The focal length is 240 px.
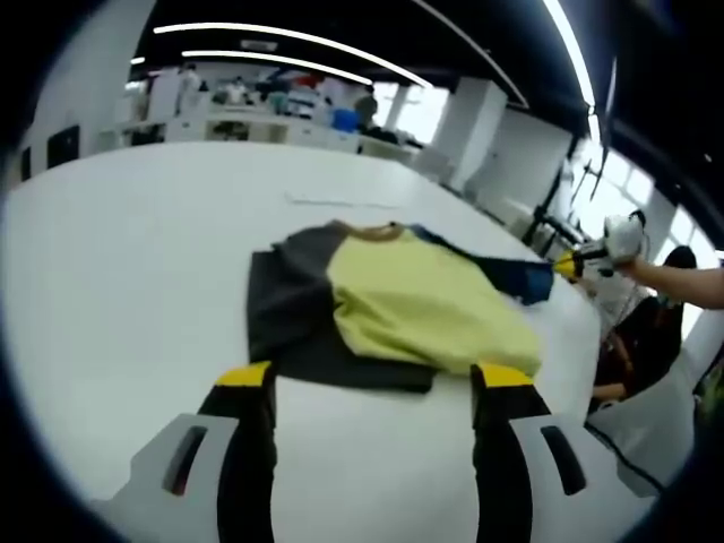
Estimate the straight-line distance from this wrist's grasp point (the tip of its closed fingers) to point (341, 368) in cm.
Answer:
7.2

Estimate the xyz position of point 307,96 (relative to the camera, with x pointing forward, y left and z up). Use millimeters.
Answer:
(4446, 1501, 3954)

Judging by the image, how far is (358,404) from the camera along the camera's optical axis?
16.3 cm

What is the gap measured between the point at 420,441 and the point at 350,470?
0.195 ft

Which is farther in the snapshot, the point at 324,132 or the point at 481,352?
the point at 324,132

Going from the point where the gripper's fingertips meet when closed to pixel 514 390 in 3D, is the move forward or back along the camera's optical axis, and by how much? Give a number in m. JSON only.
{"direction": "back", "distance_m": 0.049}

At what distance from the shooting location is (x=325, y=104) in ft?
7.859

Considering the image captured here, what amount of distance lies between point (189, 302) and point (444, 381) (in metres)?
0.254

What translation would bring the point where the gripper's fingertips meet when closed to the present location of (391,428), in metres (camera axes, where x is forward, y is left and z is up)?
(0.028, -0.018, -0.072)

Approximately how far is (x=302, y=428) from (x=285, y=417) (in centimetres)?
1.4

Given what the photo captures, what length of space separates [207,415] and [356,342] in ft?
0.503

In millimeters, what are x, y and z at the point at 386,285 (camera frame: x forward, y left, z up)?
(292, -18, -23)

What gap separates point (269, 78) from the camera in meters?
3.904

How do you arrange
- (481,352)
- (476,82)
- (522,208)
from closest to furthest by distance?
(481,352), (522,208), (476,82)

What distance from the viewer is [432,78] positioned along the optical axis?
400.1cm

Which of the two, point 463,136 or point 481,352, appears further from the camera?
point 463,136

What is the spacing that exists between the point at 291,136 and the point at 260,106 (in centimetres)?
373.1

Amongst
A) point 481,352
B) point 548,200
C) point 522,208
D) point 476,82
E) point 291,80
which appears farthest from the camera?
point 291,80

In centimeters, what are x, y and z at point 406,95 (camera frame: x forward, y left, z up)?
(470.0, -84.8, 411.9)

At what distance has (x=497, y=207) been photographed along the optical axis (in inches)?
161.88

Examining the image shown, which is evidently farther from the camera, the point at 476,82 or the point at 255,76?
the point at 255,76

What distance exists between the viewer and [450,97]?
3.933 m

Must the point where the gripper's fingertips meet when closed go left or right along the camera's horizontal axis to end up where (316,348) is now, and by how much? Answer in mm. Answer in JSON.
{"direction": "left", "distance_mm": 44}

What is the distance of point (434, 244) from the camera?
43.4 centimetres

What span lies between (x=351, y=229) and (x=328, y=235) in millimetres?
43

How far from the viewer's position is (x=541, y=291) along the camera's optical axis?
1.190 ft

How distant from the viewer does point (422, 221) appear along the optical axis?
547mm
